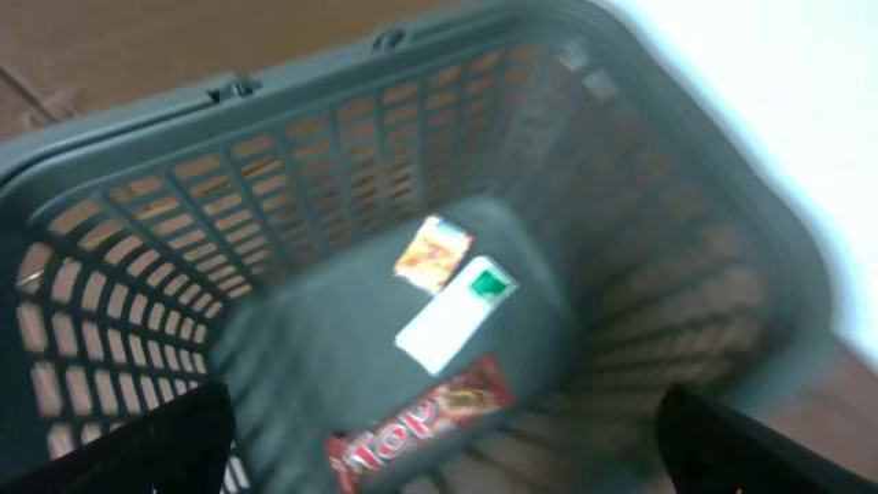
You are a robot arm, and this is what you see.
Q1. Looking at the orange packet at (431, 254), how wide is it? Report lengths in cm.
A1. 5.4 cm

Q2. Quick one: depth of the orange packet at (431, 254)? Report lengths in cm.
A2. 46.4 cm

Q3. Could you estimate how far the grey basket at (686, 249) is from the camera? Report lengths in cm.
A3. 33.0 cm

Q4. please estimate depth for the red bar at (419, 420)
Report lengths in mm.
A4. 410 mm

